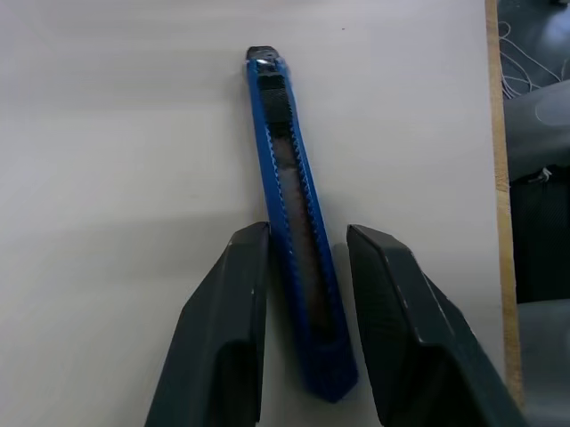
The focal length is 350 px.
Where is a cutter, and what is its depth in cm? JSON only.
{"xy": [276, 133], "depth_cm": 10.8}
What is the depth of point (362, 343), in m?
0.088
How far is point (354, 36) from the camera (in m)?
0.134
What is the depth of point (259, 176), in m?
0.111
